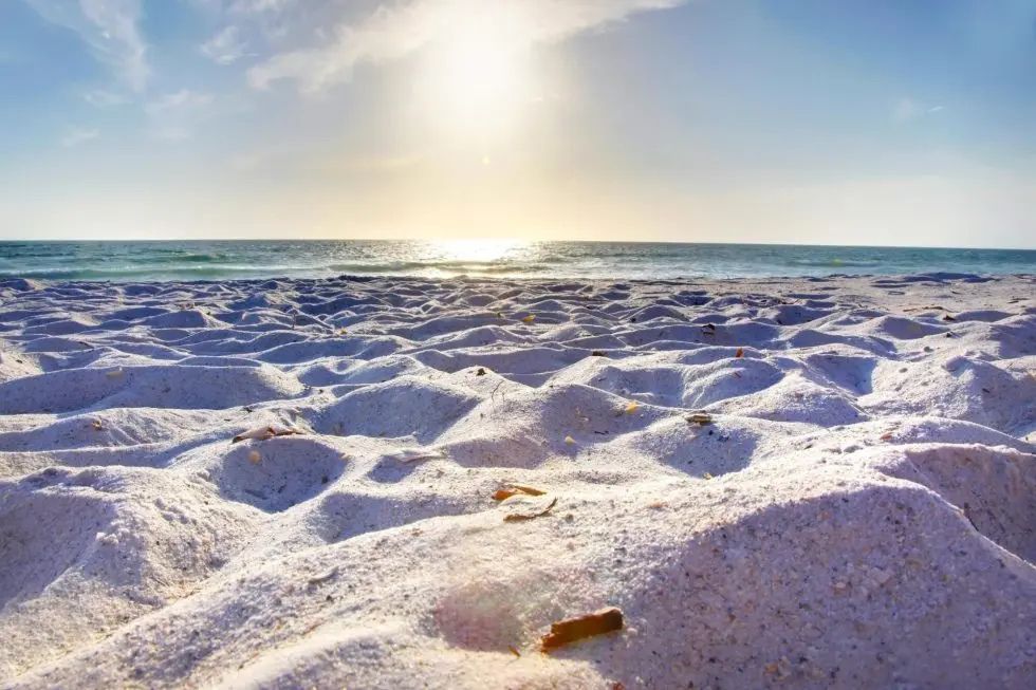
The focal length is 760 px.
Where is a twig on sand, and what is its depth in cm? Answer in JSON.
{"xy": [264, 433], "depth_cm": 93.4}
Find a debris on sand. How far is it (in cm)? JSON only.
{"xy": [583, 628], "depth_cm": 50.0}
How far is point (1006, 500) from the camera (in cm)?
63.7
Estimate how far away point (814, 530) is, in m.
0.54
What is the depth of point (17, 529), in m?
0.70
